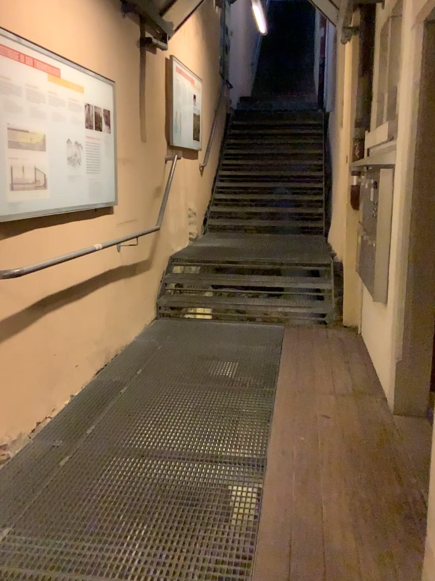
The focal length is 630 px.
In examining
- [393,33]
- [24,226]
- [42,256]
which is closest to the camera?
[24,226]

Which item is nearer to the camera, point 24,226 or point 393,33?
point 24,226

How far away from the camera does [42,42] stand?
11.1 feet

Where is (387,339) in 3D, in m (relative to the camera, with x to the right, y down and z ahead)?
(1.03, 0.30, 3.85)

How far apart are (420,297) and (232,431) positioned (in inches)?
49.2

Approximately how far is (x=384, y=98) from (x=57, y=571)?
325 centimetres

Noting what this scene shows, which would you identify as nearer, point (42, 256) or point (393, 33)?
point (42, 256)

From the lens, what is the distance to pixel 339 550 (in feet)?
7.54

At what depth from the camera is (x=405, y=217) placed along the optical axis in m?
3.65

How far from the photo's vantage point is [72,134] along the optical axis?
3.74 meters

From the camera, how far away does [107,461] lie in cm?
295

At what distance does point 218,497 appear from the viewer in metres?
2.66

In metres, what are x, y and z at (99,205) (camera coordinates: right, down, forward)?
(-0.80, -0.57, 4.21)

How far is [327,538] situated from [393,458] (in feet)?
2.64

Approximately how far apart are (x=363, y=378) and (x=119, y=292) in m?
1.88

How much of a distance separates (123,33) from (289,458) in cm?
341

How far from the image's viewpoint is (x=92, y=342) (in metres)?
4.27

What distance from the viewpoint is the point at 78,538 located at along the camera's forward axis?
2.33 metres

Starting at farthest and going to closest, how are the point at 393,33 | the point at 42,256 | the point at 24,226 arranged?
the point at 393,33 → the point at 42,256 → the point at 24,226

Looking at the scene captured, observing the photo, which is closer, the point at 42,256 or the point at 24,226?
the point at 24,226

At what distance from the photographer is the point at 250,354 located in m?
4.70

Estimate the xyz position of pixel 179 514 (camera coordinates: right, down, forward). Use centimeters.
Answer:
(-15, 88, 251)

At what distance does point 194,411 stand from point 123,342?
4.74 feet
